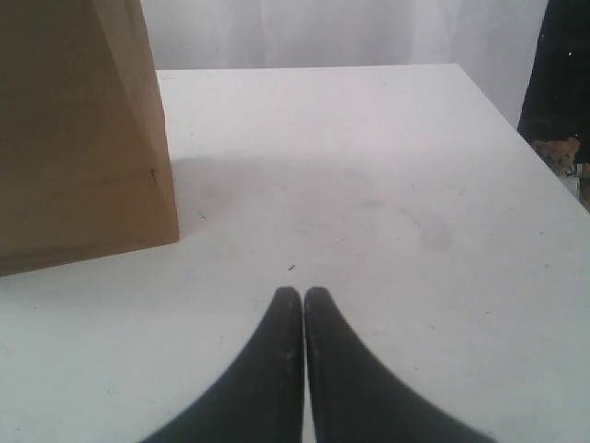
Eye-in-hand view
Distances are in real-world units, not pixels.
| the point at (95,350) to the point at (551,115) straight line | 129.0 centimeters |
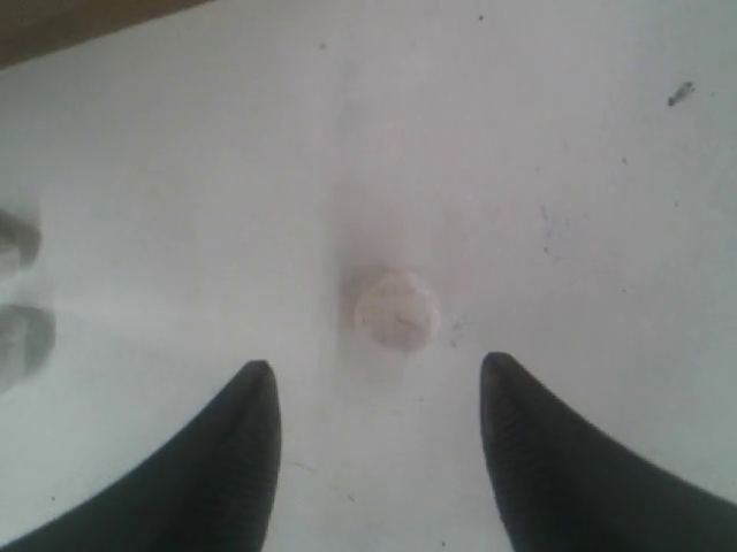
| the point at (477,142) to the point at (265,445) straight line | 8.6 centimeters |
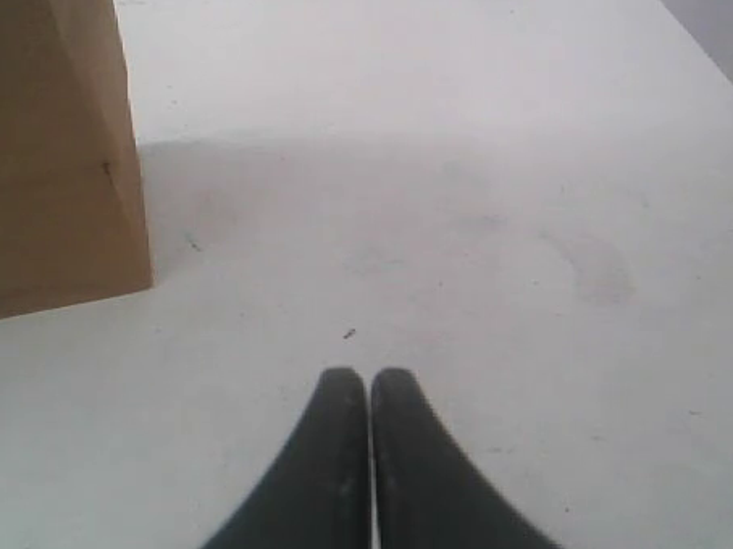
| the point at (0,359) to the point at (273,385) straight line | 12.1 centimeters |
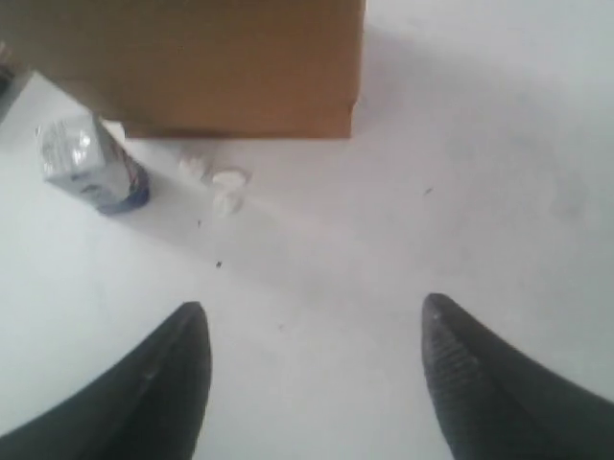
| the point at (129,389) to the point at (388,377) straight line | 33.0 centimeters |
